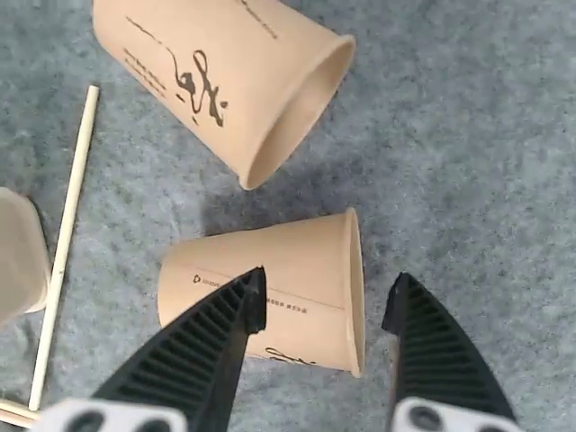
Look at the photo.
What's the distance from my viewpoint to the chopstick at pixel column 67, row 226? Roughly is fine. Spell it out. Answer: Twenty-three centimetres.
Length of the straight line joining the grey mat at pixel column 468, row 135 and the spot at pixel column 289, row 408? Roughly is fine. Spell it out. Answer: Eighteen centimetres.
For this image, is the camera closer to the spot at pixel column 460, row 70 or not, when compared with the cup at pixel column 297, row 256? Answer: Nope.
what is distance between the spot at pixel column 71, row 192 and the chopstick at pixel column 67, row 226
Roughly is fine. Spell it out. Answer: Two centimetres.
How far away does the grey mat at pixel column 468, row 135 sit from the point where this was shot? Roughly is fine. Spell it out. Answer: Twenty-one centimetres.
